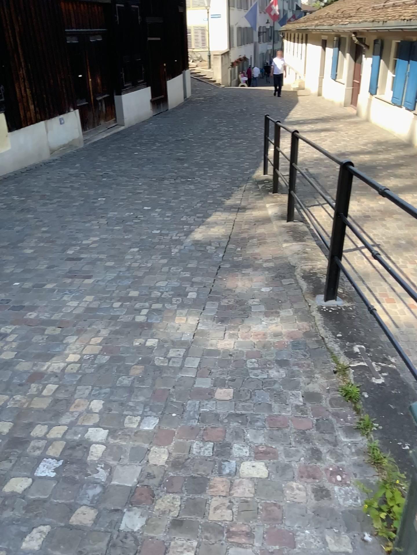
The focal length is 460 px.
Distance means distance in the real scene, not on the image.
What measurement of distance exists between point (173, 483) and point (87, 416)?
0.62 metres

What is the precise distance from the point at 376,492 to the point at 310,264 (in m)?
2.40

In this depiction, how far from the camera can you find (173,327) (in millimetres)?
3076

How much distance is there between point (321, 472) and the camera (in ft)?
6.18

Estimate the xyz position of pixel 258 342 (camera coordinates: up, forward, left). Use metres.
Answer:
(-0.41, 2.86, -0.30)

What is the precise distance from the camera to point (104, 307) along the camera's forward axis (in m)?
3.36

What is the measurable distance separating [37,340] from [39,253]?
1815 mm

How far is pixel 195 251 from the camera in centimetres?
444

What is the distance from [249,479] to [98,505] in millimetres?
599

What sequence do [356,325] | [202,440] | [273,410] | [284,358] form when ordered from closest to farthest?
[202,440]
[273,410]
[284,358]
[356,325]

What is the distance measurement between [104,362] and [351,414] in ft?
4.56

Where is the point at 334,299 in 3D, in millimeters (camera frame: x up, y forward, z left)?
(-165, 3262, -883)

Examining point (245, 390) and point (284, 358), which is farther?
point (284, 358)

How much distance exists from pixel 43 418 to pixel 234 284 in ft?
6.18

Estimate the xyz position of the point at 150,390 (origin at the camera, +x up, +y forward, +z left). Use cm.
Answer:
(-60, 244, 31)

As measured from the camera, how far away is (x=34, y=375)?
259cm

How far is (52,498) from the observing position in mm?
1797

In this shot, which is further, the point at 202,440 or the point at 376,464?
the point at 202,440

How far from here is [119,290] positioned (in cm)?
365

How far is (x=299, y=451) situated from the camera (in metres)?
2.00

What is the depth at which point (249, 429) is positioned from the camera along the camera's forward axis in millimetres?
2137

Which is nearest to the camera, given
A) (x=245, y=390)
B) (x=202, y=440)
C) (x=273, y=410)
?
(x=202, y=440)
